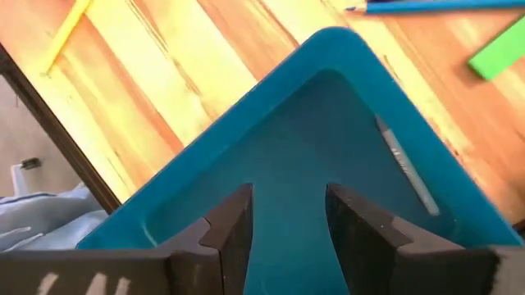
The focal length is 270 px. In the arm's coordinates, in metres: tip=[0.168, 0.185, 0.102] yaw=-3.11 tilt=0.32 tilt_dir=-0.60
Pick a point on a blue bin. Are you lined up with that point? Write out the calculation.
Blue bin: at (294, 140)
Spot straight below the gripper: (316, 148)
Error right in the image ≈ -0.019 m
Error up in the image ≈ 0.006 m
Image right, in the arm's axes = (cos(yaw), sin(yaw)) = (cos(-3.11), sin(-3.11)) = (-1.000, -0.032)
Image up, in the arm's axes = (-sin(yaw), cos(yaw)) = (0.032, -1.000)
Move = error right · image right + error up · image up = -0.019 · (-1.000, -0.032) + 0.006 · (0.032, -1.000) = (0.019, -0.005) m
Target = tip + move = (0.168, 0.185) + (0.019, -0.005) = (0.187, 0.180) m
Length of the move = √(0.019² + (-0.005)²) = 0.01965 m
Lined up (within 0.02 m)? 0.01965 < 0.02, so yes
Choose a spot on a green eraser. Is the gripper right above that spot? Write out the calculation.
Green eraser: at (504, 50)
Spot straight below the gripper: (316, 148)
Error right in the image ≈ 0.121 m
Error up in the image ≈ 0.071 m
Image right, in the arm's axes = (cos(yaw), sin(yaw)) = (cos(-3.11), sin(-3.11)) = (-1.000, -0.032)
Image up, in the arm's axes = (-sin(yaw), cos(yaw)) = (0.032, -1.000)
Move = error right · image right + error up · image up = 0.121 · (-1.000, -0.032) + 0.071 · (0.032, -1.000) = (-0.119, -0.075) m
Target = tip + move = (0.168, 0.185) + (-0.119, -0.075) = (0.049, 0.110) m
Length of the move = √((-0.119)² + (-0.075)²) = 0.141 m
Lined up (within 0.02 m)? 0.141 ≥ 0.02, so no
